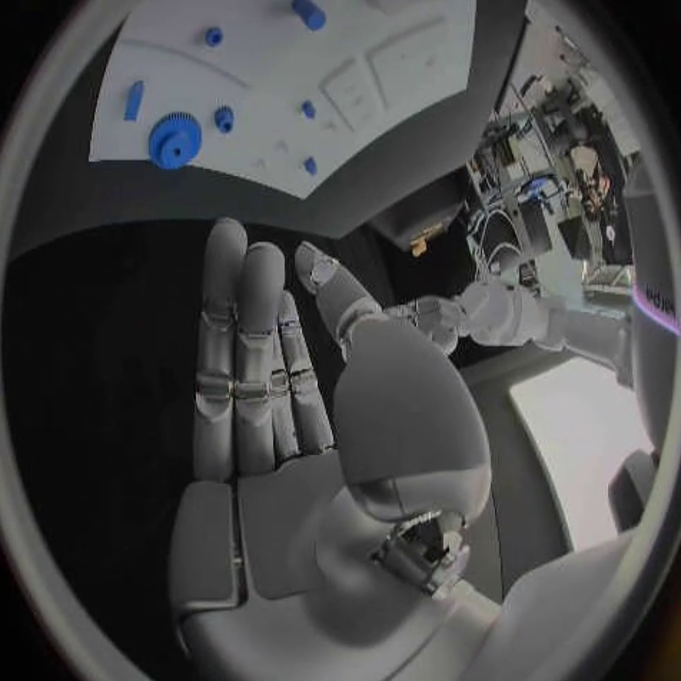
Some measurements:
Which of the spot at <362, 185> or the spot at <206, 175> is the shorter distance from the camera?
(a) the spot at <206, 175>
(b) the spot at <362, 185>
a
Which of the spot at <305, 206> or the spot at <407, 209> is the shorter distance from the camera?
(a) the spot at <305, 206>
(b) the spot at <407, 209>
a
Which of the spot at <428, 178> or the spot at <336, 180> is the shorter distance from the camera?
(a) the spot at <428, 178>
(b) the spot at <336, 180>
b
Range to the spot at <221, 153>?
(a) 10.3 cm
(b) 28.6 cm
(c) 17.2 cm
c
